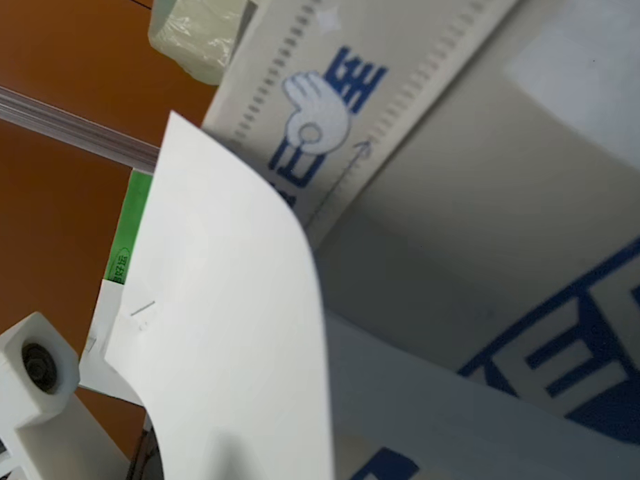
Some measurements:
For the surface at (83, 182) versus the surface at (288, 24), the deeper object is the surface at (83, 182).
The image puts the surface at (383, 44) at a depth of 83 mm.
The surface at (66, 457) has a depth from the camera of 160 mm.
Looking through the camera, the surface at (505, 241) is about 102 mm away.
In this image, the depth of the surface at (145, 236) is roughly 122 mm.
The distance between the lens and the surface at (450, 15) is 81 mm.
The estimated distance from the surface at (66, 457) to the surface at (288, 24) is 164 mm.
